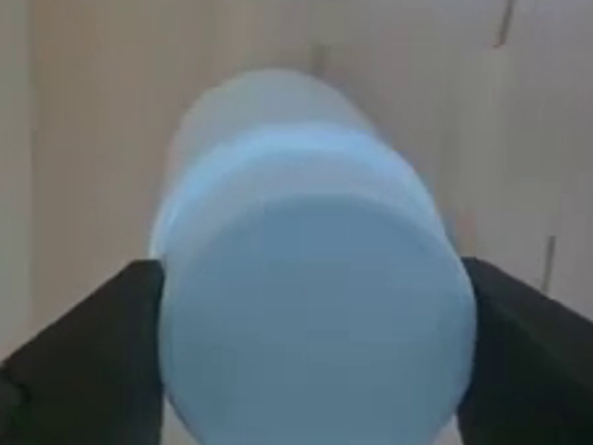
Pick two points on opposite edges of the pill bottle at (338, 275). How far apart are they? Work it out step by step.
Physical span ~ 3.2 cm
Endpoints: (163, 291), (461, 264)
Span in the image = sqrt((461 - 163)**2 + (291 - 264)**2) = 299 px
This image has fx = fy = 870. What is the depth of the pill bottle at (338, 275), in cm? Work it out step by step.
Distance = focal length * physical span / span in the image = 870 * 3.2 / 299 = 9.3 cm
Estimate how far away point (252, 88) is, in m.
0.15
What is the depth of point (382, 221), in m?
0.09
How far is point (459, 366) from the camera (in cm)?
9.5
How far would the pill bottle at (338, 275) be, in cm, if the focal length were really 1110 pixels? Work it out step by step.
Distance = focal length * physical span / span in the image = 1110 * 3.2 / 299 = 11.9 cm
